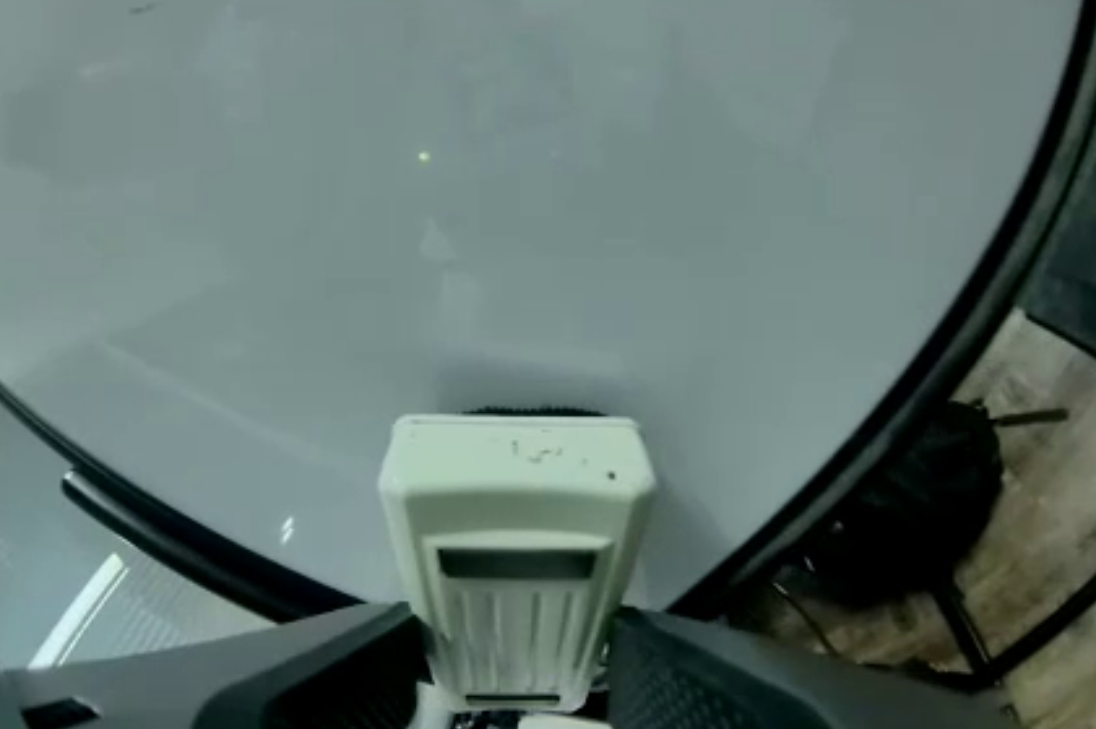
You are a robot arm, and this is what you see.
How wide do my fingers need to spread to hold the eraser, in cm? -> ~4.9 centimetres
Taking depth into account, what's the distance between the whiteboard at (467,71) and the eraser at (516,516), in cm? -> ~8.4 centimetres
